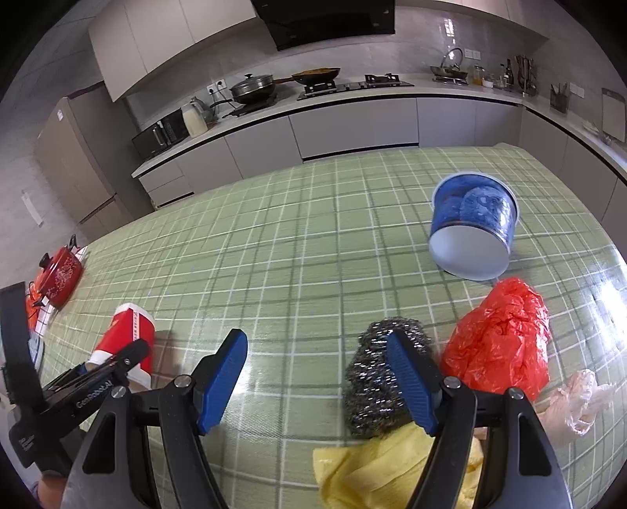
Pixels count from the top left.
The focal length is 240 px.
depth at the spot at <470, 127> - 113.4 cm
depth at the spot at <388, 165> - 33.5 cm
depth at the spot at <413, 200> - 26.9 cm
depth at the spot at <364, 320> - 18.8 cm
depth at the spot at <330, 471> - 11.2 cm
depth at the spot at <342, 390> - 15.5 cm
